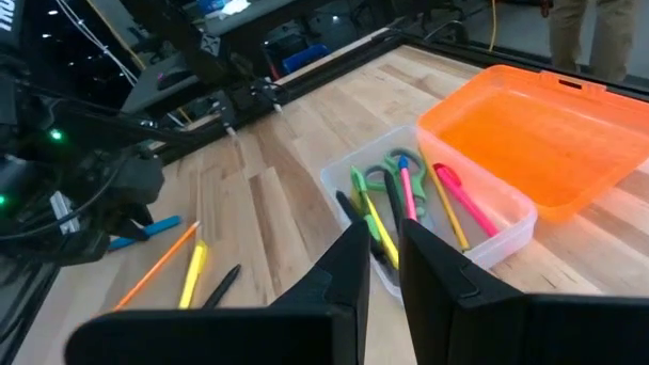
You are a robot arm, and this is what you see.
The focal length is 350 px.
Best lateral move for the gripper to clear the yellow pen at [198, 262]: right.
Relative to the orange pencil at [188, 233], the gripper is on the right.
